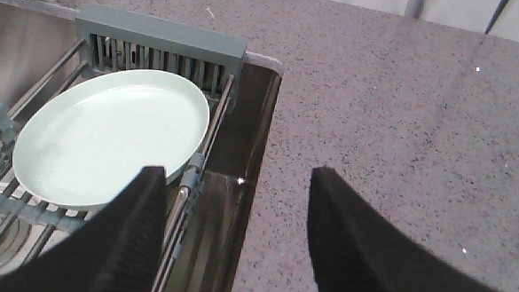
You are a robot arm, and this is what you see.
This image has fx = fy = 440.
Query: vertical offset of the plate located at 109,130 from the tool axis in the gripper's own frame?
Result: 12.7 centimetres down
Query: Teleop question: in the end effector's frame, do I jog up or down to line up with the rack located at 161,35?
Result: Down
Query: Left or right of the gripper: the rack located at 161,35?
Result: Left
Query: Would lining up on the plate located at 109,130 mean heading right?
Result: No
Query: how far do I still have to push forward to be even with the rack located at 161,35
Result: Around 37.9 centimetres
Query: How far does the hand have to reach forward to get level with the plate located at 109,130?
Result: Around 30.3 centimetres
